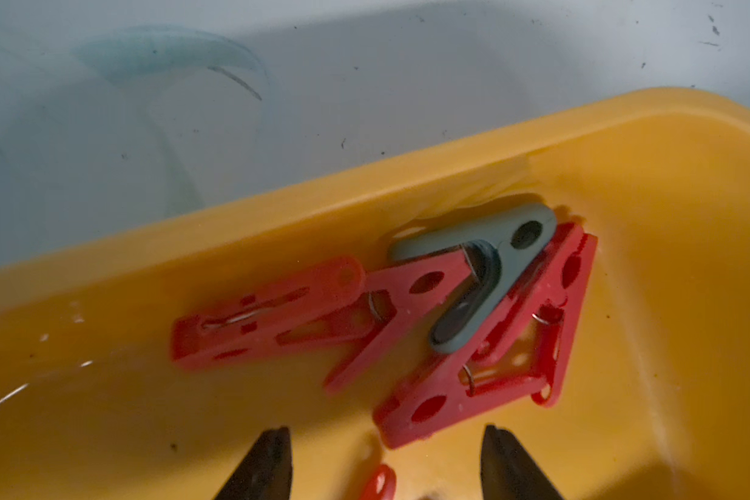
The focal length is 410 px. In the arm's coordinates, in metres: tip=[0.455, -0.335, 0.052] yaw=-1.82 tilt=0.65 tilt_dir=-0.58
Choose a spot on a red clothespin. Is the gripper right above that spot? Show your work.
Red clothespin: at (247, 331)
Spot straight below the gripper: (362, 390)
Error right in the image ≈ -0.034 m
Error up in the image ≈ 0.018 m
Image right, in the arm's axes = (cos(yaw), sin(yaw)) = (cos(-1.82), sin(-1.82)) = (-0.247, -0.969)
Image up, in the arm's axes = (-sin(yaw), cos(yaw)) = (0.969, -0.247)
Move = error right × image right + error up × image up = -0.034 × (-0.247, -0.969) + 0.018 × (0.969, -0.247) = (0.026, 0.029) m
Goal = tip + move = (0.455, -0.335) + (0.026, 0.029) = (0.481, -0.306) m
Distance to move = √(0.026² + 0.029²) = 0.039 m
Lined up (within 0.02 m)? 0.039 ≥ 0.02, so no
